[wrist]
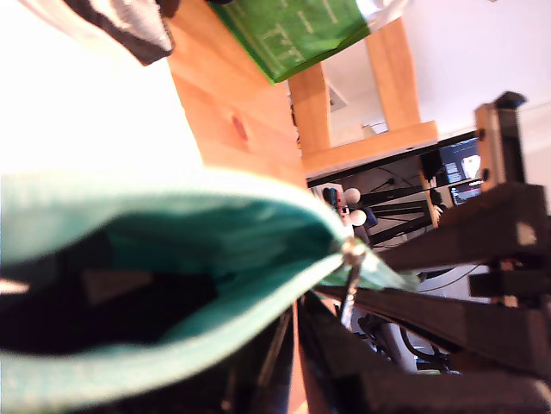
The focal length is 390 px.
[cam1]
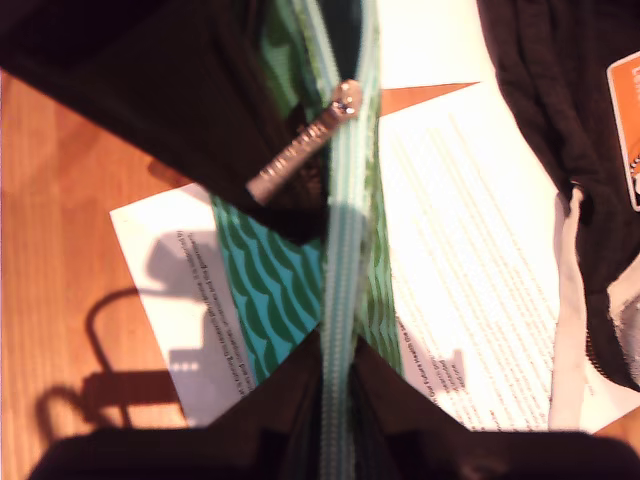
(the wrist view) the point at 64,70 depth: 206 millimeters
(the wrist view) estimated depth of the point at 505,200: 154 millimeters
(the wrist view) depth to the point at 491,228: 154 millimeters
